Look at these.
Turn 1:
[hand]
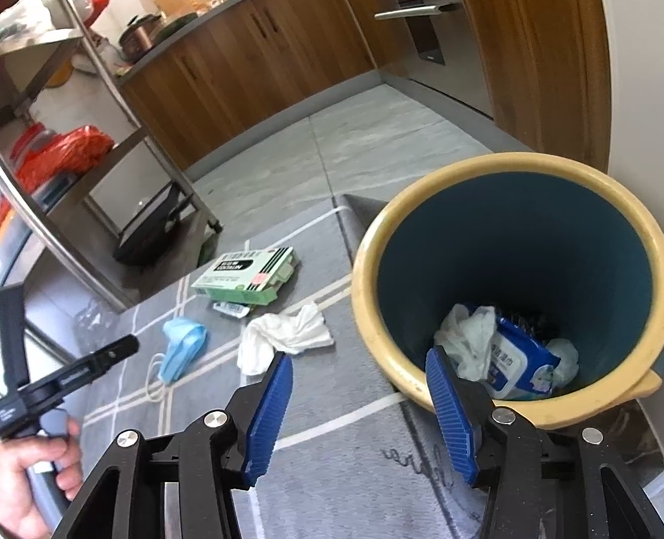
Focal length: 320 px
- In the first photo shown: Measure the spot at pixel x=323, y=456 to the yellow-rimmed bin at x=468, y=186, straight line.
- 0.276 m
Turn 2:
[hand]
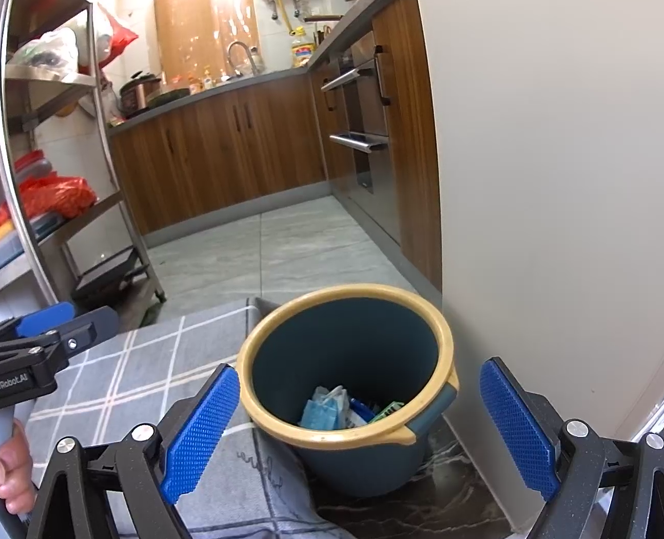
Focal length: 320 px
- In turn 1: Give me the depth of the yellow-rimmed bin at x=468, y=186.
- 0.290 m
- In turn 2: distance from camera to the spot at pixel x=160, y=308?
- 1.072 m
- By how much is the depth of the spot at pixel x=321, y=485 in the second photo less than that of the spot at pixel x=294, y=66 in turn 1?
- 0.905 m
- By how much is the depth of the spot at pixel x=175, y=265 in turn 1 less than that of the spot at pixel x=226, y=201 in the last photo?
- 0.949 m
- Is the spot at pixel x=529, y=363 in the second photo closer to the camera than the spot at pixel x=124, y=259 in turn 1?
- yes
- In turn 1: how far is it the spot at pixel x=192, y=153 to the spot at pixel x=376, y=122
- 1.053 m
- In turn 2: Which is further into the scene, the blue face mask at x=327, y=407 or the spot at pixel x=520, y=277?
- the blue face mask at x=327, y=407
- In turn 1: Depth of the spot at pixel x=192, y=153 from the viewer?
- 1.567 m
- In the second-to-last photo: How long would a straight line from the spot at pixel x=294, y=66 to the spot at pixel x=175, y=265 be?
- 1.164 m
